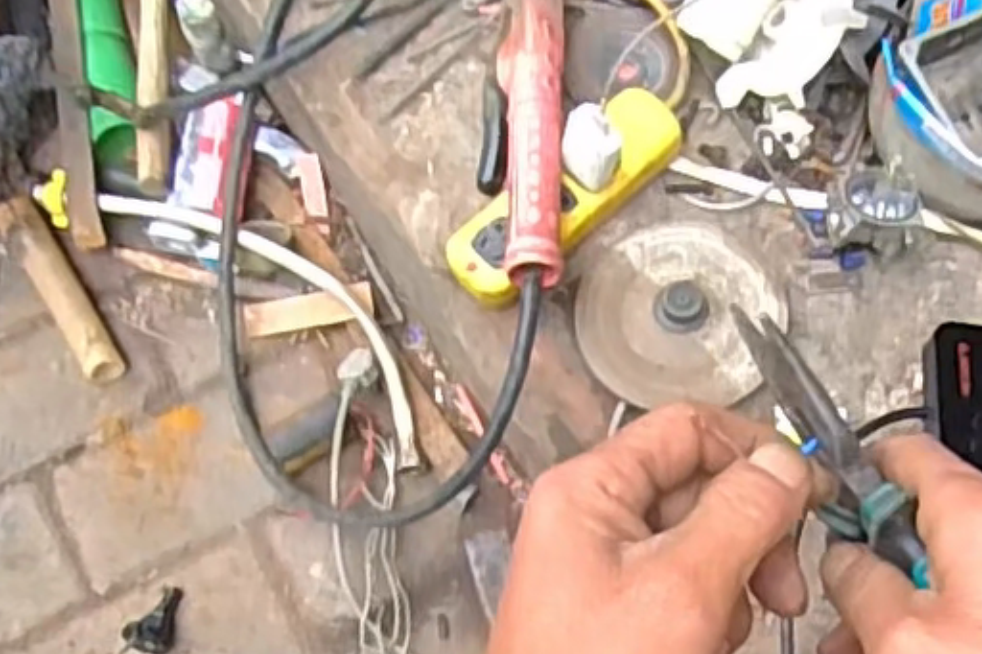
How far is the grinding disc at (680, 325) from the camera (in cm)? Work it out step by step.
Endpoints: (571, 314), (789, 314)
Real size ~ 15.2 cm
Size in pixels = 789 - 571 = 218 px
Focal length ~ 1090 px
Depth = focal length * real size / size in pixels = 1090 * 15.2 / 218 = 76.0 cm
